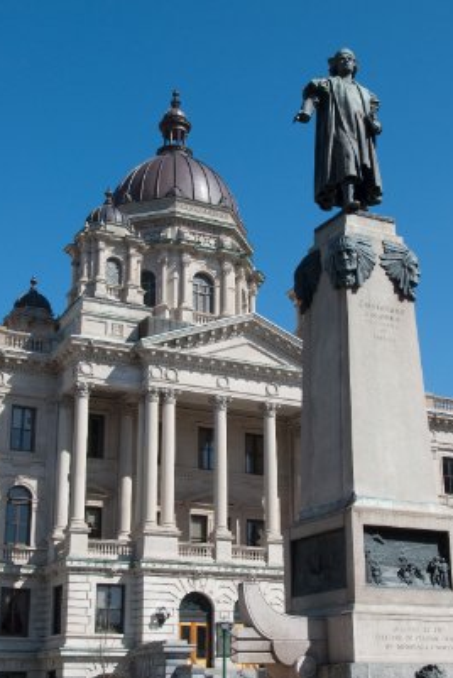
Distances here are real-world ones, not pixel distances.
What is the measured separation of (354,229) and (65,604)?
115 feet

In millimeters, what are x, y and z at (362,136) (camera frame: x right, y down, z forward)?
(1890, -2816, 14000)

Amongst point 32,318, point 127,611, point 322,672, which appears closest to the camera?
point 322,672

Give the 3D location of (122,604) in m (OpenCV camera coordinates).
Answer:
(-4.71, 12.03, 45.65)

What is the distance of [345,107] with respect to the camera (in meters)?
14.0

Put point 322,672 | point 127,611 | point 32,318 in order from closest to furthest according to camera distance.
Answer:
point 322,672 < point 127,611 < point 32,318

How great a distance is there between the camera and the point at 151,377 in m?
49.3

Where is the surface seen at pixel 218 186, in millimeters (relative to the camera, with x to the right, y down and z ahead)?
(-514, -10444, 69523)

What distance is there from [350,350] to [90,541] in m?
35.5

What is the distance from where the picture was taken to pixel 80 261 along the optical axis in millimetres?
57980

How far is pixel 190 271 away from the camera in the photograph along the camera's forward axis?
61.7 meters

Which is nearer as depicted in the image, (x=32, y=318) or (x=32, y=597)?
(x=32, y=597)

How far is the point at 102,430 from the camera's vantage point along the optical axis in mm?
52609

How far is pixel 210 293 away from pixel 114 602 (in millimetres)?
22772

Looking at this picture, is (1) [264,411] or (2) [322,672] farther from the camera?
(1) [264,411]

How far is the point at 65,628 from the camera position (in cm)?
4416

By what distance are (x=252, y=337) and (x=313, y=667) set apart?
41576 millimetres

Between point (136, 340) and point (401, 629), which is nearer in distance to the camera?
point (401, 629)

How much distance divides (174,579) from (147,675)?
5070 millimetres

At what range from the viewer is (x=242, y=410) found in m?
53.4

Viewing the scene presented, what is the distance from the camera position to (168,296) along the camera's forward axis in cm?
6084

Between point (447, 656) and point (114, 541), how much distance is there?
1452 inches

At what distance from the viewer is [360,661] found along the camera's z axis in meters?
10.7
